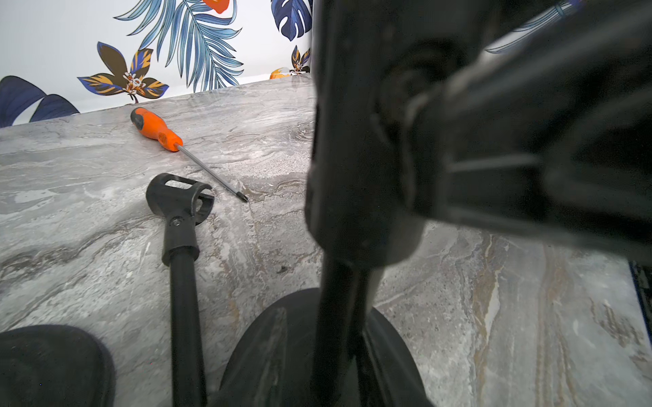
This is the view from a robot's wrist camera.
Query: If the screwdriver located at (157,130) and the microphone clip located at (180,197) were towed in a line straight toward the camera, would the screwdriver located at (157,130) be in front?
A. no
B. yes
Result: A.
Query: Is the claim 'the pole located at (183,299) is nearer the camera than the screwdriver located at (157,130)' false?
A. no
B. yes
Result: A.
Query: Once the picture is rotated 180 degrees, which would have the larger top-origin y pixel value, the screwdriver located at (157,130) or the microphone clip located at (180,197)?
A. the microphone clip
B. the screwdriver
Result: B.
